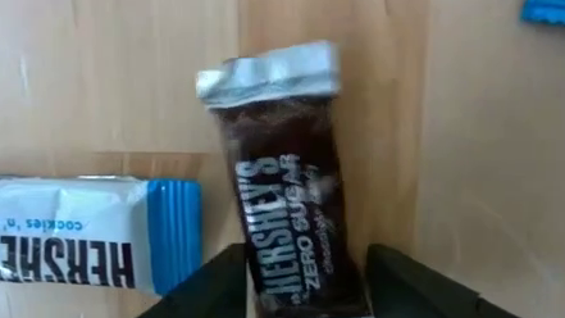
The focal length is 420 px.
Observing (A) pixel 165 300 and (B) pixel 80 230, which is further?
(B) pixel 80 230

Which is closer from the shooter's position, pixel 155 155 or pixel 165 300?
pixel 165 300

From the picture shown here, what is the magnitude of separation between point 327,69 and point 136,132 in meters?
0.049

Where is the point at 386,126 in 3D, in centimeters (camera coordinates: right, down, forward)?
(2.3, -0.7, 9.4)

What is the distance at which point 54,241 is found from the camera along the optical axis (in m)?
0.098

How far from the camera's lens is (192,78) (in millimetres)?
97

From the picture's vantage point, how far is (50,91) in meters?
0.103

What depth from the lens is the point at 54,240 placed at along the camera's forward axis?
0.322 feet

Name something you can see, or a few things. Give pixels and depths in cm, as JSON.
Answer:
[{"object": "blue-and-white bar", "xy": [32, 244], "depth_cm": 9.9}]

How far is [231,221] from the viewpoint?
10.4 centimetres

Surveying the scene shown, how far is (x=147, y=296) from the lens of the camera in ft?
0.367

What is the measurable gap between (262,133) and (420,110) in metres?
0.035

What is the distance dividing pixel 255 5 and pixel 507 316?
0.254 feet

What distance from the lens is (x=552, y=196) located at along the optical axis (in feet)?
0.303

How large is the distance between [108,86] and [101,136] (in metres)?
0.013

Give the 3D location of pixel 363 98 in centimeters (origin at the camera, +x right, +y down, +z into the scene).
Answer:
(1.8, -1.3, 9.3)

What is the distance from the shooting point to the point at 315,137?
0.090 m
